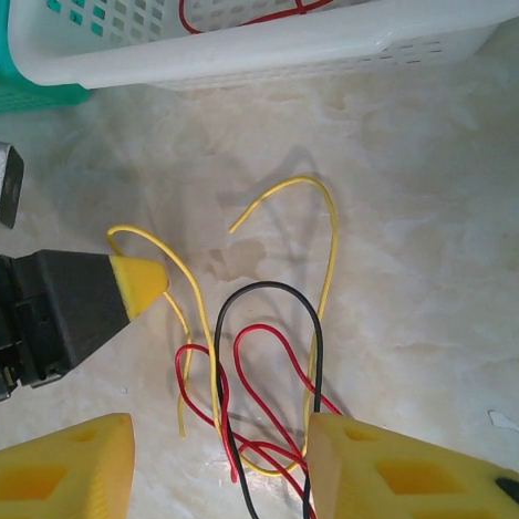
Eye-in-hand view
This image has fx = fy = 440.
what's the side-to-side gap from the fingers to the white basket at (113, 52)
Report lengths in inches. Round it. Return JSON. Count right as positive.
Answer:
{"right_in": -2}
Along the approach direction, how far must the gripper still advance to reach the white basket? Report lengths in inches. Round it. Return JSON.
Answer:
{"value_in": 6}
